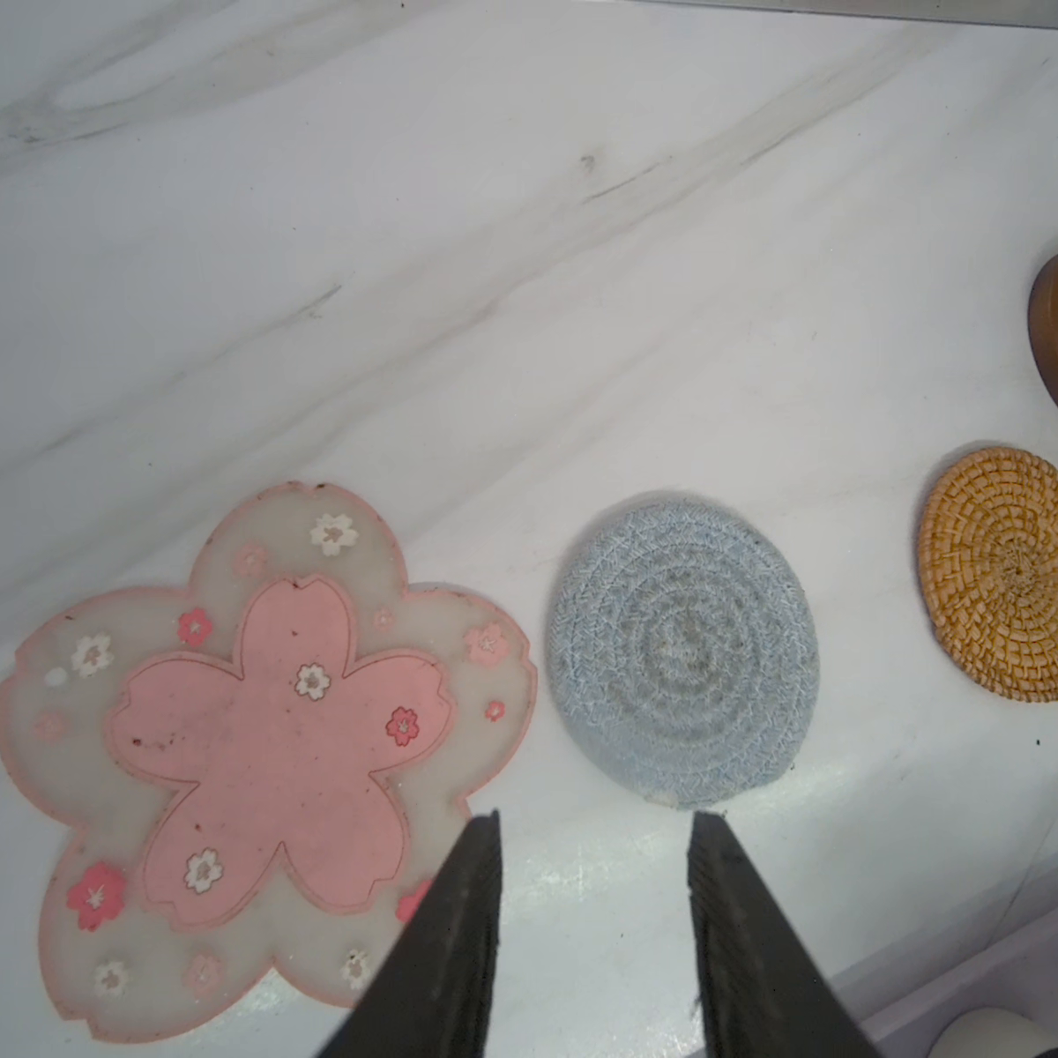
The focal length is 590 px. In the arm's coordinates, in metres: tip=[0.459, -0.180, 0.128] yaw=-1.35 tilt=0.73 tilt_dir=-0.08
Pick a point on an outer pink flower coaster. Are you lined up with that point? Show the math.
Outer pink flower coaster: at (257, 729)
Spot straight below the gripper: (514, 748)
Offset right in the picture ≈ -0.081 m
Offset up in the picture ≈ 0.009 m
Picture right, in the arm's axes = (cos(yaw), sin(yaw)) = (cos(-1.35), sin(-1.35)) = (0.219, -0.976)
Picture up, in the arm's axes = (-sin(yaw), cos(yaw)) = (0.976, 0.219)
Move = offset right * picture right + offset up * picture up = -0.081 * (0.219, -0.976) + 0.009 * (0.976, 0.219) = (-0.009, 0.081) m
Goal = tip + move = (0.459, -0.180) + (-0.009, 0.081) = (0.450, -0.099) m
Distance to move = sqrt((-0.009)^2 + 0.081^2) = 0.081 m
Lined up (within 0.02 m)? 0.081 >= 0.02, so no
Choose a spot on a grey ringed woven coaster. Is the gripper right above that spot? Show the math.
Grey ringed woven coaster: at (680, 626)
Spot straight below the gripper: (514, 748)
Offset right in the picture ≈ 0.060 m
Offset up in the picture ≈ 0.039 m
Picture right, in the arm's axes = (cos(yaw), sin(yaw)) = (cos(-1.35), sin(-1.35)) = (0.219, -0.976)
Picture up, in the arm's axes = (-sin(yaw), cos(yaw)) = (0.976, 0.219)
Move = offset right * picture right + offset up * picture up = 0.060 * (0.219, -0.976) + 0.039 * (0.976, 0.219) = (0.051, -0.050) m
Goal = tip + move = (0.459, -0.180) + (0.051, -0.050) = (0.510, -0.230) m
Distance to move = sqrt(0.051^2 + (-0.050)^2) = 0.071 m
Lined up (within 0.02 m)? 0.071 >= 0.02, so no
